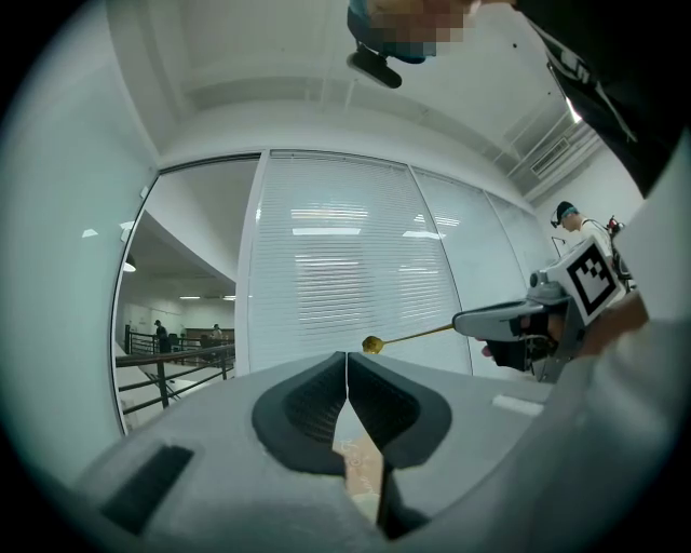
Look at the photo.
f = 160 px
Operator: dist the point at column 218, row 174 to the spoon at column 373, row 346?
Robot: It's about 199.0 centimetres.
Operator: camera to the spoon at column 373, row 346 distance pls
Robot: It's about 21.8 centimetres away.
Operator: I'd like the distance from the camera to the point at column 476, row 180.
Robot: It's 145.5 centimetres away.
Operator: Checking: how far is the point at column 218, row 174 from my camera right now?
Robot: About 122.6 centimetres.
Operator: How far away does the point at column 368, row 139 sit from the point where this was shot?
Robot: Looks like 116.8 centimetres.
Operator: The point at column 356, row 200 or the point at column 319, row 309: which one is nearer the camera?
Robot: I'd say the point at column 319, row 309.
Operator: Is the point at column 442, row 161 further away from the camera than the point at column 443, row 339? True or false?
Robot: True.
